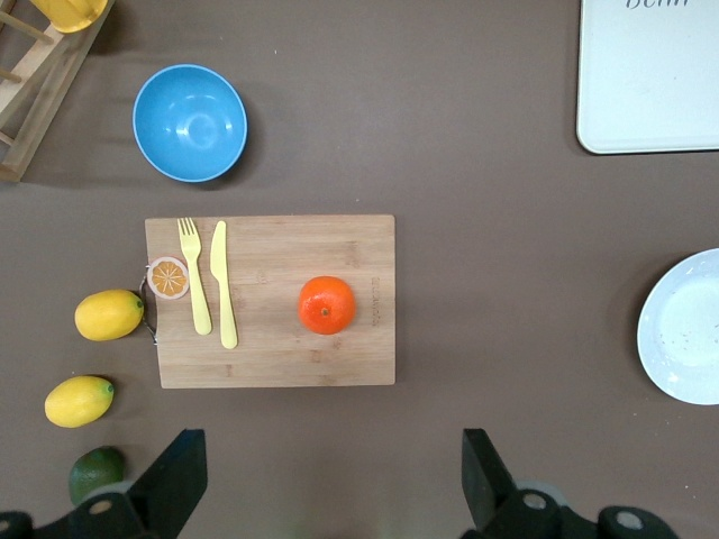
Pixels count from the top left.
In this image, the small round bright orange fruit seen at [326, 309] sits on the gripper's left.
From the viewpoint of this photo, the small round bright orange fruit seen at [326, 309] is 0.54 m away.
